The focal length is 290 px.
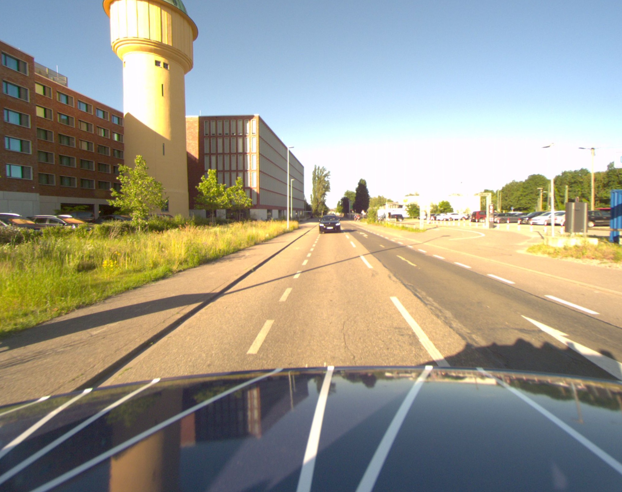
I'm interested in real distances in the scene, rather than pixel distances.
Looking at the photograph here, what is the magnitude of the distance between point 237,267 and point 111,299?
164 inches

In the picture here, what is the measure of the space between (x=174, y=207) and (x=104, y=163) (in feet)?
56.3

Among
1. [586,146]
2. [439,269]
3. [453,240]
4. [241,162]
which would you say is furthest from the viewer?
[241,162]

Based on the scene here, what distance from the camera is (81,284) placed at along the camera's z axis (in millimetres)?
7309

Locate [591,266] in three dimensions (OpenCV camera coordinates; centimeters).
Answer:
(840, 62, 817)

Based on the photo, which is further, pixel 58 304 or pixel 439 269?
pixel 439 269

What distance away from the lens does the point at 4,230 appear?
45.5 ft

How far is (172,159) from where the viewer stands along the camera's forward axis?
45.2 metres

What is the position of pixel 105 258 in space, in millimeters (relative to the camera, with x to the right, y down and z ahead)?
(-6155, 334, 9276)

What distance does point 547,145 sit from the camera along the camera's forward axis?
38.6ft

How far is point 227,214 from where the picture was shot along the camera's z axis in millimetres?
58606

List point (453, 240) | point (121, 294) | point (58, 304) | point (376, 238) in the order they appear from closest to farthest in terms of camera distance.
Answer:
point (58, 304) → point (121, 294) → point (453, 240) → point (376, 238)

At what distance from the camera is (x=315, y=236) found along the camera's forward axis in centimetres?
2466

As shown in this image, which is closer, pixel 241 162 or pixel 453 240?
pixel 453 240

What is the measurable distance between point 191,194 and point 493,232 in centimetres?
5396

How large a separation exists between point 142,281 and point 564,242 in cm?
1478

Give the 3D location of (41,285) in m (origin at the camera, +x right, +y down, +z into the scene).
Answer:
(-5.00, 0.72, 5.90)

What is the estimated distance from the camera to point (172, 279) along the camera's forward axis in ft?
26.3

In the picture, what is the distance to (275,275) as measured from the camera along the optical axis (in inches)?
345

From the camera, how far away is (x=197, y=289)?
23.3 ft

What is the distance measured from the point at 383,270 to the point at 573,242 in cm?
900

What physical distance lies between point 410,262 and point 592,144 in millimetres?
33261

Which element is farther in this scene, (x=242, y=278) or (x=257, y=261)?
(x=257, y=261)
